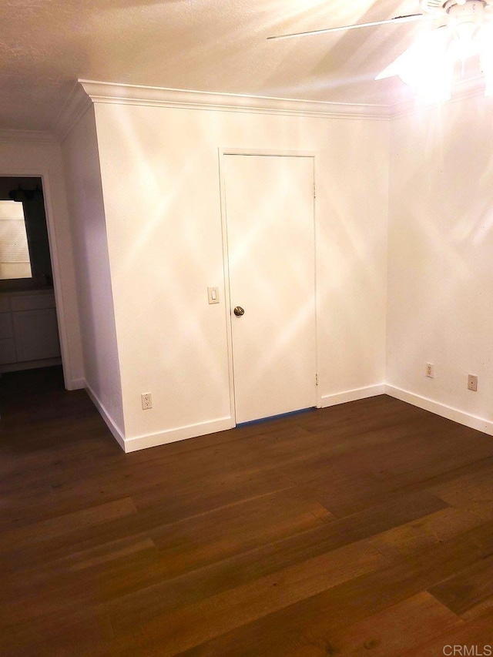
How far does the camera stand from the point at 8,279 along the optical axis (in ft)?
18.6

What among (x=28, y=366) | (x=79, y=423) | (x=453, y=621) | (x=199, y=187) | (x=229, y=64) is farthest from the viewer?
(x=28, y=366)

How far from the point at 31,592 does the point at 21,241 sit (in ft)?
15.2

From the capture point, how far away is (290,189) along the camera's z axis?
3547 mm

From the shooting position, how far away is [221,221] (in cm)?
335

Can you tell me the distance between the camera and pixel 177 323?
3311mm

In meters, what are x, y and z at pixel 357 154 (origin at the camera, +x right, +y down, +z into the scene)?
(0.88, -1.38, 3.78)

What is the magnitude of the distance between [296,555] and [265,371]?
1669 millimetres

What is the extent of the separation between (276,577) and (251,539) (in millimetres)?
286

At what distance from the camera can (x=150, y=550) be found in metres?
2.24

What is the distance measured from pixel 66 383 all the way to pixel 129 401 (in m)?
1.84

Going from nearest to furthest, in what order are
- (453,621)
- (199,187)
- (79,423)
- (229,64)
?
(453,621) → (229,64) → (199,187) → (79,423)

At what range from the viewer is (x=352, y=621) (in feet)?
5.81

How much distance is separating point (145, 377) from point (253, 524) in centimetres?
131

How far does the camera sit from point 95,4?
1.89 meters

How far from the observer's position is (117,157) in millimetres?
2986

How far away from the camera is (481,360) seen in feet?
10.8

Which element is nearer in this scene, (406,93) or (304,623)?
(304,623)

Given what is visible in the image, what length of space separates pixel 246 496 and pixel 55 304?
345 centimetres

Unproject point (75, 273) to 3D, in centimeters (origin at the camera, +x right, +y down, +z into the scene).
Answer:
(-164, -53, 459)

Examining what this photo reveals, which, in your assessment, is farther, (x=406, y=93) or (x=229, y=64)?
(x=406, y=93)

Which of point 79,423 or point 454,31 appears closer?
point 454,31

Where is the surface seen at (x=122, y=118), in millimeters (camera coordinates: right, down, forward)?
(-770, -1306, 2965)
